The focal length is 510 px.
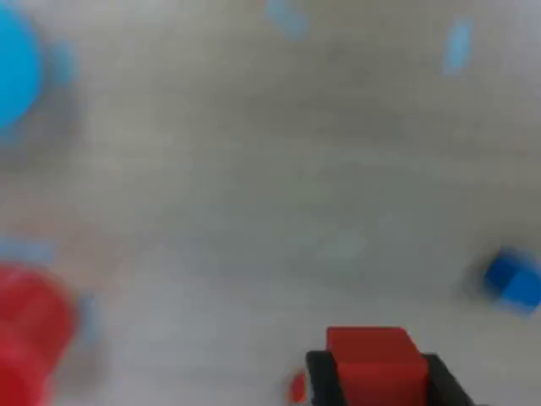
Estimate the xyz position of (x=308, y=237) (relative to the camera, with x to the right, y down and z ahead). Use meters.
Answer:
(0.025, 0.021, 0.329)

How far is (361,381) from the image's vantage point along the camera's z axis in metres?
0.142

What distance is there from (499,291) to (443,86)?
0.425ft

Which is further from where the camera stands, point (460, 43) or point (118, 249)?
point (118, 249)

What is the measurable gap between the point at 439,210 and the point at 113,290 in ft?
0.715

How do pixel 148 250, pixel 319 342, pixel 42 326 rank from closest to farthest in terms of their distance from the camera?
pixel 42 326
pixel 148 250
pixel 319 342

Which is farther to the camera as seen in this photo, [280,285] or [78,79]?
[280,285]

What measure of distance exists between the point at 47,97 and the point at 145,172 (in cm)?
6.8

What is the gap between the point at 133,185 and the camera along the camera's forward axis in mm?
318

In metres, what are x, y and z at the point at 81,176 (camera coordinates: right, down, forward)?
(-0.114, -0.017, 0.317)

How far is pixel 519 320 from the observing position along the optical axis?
35.0 centimetres

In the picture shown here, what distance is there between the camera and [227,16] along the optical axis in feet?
0.911

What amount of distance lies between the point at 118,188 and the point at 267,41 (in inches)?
4.98

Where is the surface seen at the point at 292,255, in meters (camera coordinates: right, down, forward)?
(0.015, 0.033, 0.334)

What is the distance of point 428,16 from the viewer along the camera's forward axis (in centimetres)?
27.5

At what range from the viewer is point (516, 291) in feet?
1.022

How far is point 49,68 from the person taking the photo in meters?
0.291

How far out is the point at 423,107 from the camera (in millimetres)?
294

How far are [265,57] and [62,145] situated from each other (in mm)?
131

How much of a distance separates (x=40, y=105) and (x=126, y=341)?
17.0cm

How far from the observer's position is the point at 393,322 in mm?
353

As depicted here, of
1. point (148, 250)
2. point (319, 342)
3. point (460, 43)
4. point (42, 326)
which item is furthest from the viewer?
point (319, 342)

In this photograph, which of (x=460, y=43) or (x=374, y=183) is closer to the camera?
(x=460, y=43)
